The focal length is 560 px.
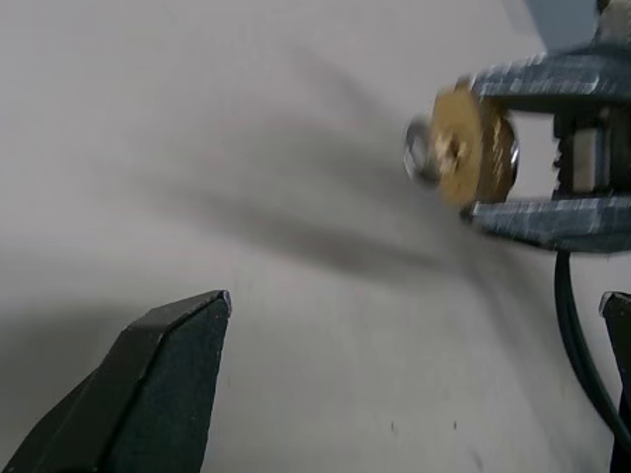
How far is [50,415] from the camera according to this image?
0.226 ft

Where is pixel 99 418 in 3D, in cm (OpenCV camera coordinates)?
(-2.5, 2.1, 6.4)

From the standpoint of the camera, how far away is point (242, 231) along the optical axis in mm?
169

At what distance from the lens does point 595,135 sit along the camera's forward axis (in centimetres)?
14.6

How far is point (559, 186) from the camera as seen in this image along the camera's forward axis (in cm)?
15.8

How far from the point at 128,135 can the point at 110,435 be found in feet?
0.341

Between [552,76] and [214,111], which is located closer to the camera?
[552,76]

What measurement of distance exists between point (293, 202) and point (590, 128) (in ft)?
0.313

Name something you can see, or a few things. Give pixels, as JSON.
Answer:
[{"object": "silvery key", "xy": [419, 154]}]

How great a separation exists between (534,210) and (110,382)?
0.101m

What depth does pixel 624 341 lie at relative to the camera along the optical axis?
0.092m

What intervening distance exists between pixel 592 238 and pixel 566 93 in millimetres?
36

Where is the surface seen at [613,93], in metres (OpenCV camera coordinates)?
(0.073, -0.035, 0.132)

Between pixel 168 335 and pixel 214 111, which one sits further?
pixel 214 111

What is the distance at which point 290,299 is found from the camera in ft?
0.565

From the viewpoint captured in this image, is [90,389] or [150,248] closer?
[90,389]

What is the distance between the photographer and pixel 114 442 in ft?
0.202

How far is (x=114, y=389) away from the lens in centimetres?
6.8
